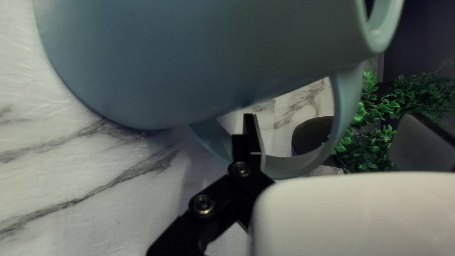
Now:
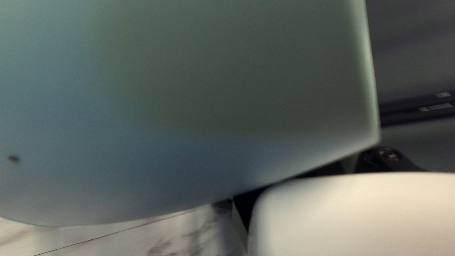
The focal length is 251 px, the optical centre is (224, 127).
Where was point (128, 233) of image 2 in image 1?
out of view
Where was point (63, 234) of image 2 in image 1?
out of view
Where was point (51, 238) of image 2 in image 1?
out of view
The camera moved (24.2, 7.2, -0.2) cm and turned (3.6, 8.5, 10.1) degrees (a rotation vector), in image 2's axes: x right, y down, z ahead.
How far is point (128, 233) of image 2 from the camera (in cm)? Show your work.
Same point in image 1: out of view, so can't triangulate
Depth by eye: about 38.4 cm
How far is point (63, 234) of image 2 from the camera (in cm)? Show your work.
Same point in image 1: out of view, so can't triangulate
Depth by eye: about 31.6 cm
